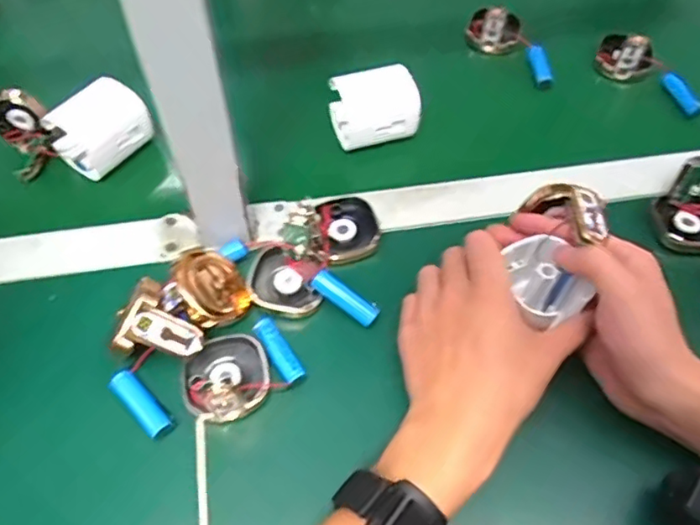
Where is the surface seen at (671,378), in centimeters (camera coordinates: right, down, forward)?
(17.7, 6.4, 32.1)

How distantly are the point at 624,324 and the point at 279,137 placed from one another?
0.581m

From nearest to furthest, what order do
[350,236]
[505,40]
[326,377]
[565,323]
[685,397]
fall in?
[685,397] → [565,323] → [326,377] → [350,236] → [505,40]

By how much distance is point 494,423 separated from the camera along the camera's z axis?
31.9cm

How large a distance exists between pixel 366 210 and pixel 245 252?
99 millimetres

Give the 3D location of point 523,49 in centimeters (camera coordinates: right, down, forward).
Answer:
(17.2, -21.2, 57.8)

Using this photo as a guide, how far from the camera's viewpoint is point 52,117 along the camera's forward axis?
17.50 inches

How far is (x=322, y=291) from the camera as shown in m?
0.406

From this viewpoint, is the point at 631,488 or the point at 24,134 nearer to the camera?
the point at 631,488

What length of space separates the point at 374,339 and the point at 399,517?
5.64 inches

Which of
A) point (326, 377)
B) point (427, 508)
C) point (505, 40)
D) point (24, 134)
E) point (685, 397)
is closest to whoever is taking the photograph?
point (427, 508)

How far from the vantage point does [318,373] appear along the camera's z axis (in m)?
0.397

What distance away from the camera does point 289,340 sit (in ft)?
1.312

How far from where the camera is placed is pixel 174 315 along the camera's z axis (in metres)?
0.370

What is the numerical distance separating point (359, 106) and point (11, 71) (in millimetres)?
385

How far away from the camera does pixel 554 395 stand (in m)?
0.378

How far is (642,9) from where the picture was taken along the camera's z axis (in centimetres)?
84.3

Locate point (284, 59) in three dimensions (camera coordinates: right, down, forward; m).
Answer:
(-0.086, -0.267, 0.768)

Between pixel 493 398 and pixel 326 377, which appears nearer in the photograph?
pixel 493 398

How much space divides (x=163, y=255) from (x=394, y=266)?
17.5cm

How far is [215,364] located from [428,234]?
188 millimetres

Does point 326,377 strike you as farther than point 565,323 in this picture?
Yes

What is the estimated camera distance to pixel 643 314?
32.1 centimetres
